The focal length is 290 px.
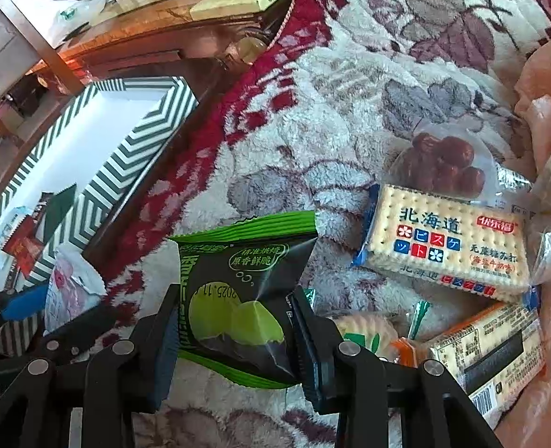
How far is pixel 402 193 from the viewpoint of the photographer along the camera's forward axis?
175 millimetres

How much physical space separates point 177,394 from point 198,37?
657 mm

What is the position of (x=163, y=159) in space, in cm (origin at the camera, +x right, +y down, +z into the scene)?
(-10.9, -6.4, 26.9)

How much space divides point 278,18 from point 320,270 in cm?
53.4

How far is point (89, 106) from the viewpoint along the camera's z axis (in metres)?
0.351

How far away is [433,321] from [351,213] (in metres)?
0.088

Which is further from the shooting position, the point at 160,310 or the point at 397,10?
the point at 397,10

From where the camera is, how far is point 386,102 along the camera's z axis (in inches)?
9.34

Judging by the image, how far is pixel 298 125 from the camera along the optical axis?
24.2cm

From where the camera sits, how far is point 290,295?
0.101 meters

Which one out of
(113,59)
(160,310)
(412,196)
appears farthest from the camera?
(113,59)

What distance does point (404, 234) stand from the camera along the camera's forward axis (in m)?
0.155

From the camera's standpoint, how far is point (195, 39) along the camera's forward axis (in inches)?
21.59

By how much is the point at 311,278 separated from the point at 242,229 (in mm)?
78

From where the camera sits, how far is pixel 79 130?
341 millimetres

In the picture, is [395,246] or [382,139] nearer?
[395,246]

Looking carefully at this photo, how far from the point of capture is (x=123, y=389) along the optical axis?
0.059m

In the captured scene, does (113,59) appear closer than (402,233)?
No

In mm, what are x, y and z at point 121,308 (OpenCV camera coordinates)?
(-120, 68, 203)

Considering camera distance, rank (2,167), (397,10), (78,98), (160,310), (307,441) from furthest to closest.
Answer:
(2,167) > (78,98) > (397,10) > (307,441) > (160,310)

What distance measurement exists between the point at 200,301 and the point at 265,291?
0.023 metres

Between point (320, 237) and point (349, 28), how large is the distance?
1.014ft

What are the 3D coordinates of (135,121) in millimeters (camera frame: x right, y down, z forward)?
(-161, -122, 300)
